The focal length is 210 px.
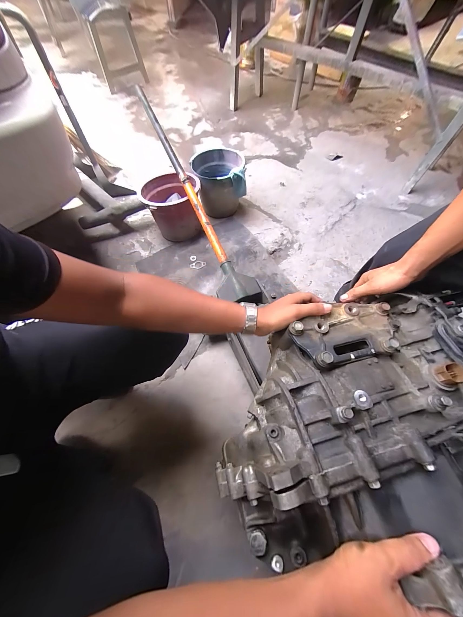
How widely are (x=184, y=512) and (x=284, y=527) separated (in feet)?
1.35

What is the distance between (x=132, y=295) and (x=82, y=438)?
2.058ft

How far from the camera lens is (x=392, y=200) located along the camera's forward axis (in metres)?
1.36

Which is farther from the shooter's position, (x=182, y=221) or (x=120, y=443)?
(x=182, y=221)

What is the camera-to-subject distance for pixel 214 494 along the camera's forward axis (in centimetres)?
59.5

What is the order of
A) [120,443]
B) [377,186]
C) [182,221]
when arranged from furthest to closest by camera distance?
[377,186], [182,221], [120,443]

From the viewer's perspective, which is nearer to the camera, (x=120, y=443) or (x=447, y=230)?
(x=447, y=230)

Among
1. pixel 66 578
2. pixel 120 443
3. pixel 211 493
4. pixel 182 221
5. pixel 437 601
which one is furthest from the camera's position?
pixel 182 221

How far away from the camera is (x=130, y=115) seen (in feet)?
5.79

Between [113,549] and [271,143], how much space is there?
7.333ft

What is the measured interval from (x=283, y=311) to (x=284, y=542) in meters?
0.34

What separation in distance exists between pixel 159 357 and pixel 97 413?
430 millimetres

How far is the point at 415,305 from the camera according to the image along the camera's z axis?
0.40m

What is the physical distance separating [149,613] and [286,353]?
1.101 ft

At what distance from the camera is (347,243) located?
3.623 feet

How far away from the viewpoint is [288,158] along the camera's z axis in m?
1.67

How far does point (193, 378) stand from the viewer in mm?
750

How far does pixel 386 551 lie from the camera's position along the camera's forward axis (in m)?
0.23

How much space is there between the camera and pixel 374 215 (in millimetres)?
1241

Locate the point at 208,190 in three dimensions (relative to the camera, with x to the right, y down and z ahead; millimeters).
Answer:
(-112, -568, 1020)

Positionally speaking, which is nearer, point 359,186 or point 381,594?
point 381,594

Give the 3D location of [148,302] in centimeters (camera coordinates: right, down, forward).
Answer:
(-12.7, -0.9, 32.6)

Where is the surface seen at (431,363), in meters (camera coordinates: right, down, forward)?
(0.326, 0.090, 0.346)
